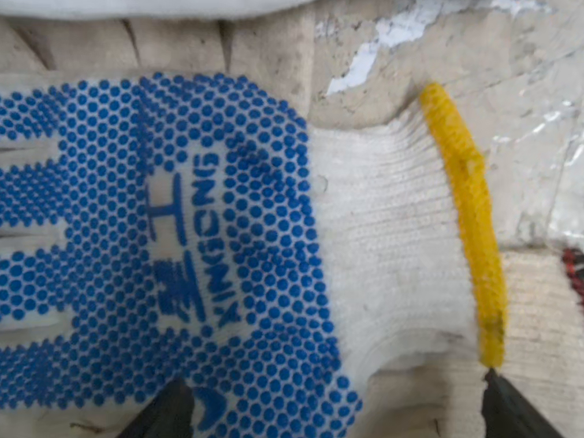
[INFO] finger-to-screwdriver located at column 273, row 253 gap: no screwdriver visible
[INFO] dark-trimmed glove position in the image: column 541, row 321
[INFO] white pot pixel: not visible
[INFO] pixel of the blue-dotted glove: column 151, row 262
